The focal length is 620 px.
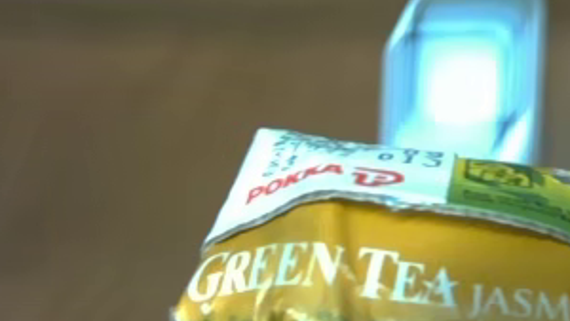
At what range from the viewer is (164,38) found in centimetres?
61.0

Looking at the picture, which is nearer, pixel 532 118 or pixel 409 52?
pixel 409 52

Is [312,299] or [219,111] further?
[219,111]

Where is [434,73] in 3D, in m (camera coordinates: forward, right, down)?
(0.381, 0.094, -0.055)

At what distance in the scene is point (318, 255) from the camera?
0.073m

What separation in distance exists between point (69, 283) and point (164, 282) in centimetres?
8.8

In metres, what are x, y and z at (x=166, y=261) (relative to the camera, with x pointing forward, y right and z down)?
(0.499, -0.090, 0.079)

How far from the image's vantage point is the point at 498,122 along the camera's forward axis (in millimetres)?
359

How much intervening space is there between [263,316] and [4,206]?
22.66 inches

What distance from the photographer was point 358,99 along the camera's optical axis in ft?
1.625

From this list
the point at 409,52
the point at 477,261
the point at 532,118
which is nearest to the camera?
the point at 477,261

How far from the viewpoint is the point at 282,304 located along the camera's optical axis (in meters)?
0.071

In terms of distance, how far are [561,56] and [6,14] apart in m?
0.519

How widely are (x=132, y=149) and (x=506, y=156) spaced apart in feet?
1.101

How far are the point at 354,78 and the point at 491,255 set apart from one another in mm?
445

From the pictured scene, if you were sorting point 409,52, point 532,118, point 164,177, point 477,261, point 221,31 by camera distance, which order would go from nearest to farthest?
point 477,261 < point 409,52 < point 532,118 < point 164,177 < point 221,31

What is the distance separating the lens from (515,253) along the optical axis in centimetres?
6.9

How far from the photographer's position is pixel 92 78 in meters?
0.624

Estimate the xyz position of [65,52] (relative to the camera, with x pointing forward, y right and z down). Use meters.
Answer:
(0.656, -0.206, -0.102)

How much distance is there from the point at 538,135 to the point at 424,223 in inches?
15.12

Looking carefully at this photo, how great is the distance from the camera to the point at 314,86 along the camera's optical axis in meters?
0.518

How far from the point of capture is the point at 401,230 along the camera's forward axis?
0.238 ft

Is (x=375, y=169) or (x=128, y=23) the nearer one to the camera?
(x=375, y=169)
